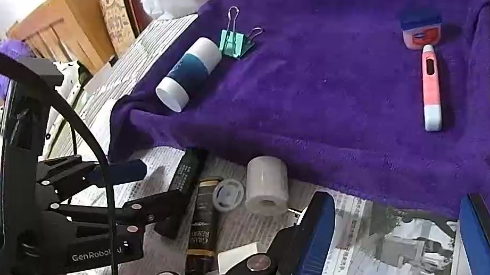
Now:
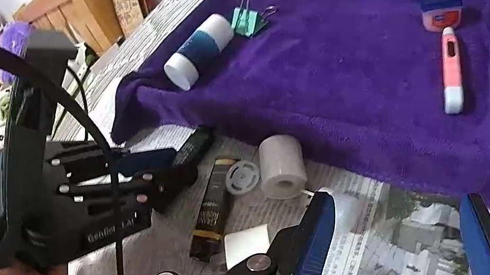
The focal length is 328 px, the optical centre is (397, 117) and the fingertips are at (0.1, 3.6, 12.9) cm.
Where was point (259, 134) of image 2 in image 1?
[247, 155]
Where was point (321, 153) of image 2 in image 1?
[306, 173]
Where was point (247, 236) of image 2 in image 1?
[237, 253]
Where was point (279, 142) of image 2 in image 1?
[264, 162]
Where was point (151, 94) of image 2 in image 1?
[144, 117]
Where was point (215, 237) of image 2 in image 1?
[208, 254]
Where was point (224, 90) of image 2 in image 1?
[213, 113]
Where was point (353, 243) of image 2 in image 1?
[339, 259]
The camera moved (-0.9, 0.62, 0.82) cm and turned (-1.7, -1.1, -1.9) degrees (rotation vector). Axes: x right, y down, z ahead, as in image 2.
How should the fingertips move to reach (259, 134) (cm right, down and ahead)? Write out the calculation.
Match in image 1: (247, 155)
Lens distortion: too large to triangulate
Estimated depth ≈ 21.1 cm
Right of the camera ≈ -9.5 cm
Down from the camera ≈ 1.2 cm
Offset = (right, down, depth) − fingertips = (-9.5, 1.2, 21.1) − (0.1, 3.6, 12.9) = (-9.6, -2.4, 8.2) cm
Between the fingers? no
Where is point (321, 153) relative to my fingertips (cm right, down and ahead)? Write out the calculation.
Match in image 1: (306, 173)
Lens distortion: small
Corrected for the turn = (306, 173) rotated by (1.7, 1.1, 1.9) degrees = (312, 160)
Parallax in x = 312 − 321 = -9 px, too small to triangulate
Estimated depth ≈ 20.3 cm
Right of the camera = (x − centre x) × depth ÷ focal length = (321 − 397) × 20.3 ÷ 328 = -4.7 cm
Down from the camera = (y − centre y) × depth ÷ focal length = (153 − 117) × 20.3 ÷ 328 = 2.2 cm
Offset = (right, down, depth) − fingertips = (-4.7, 2.2, 20.3) − (0.1, 3.6, 12.9) = (-4.8, -1.4, 7.4) cm
Between the fingers? no
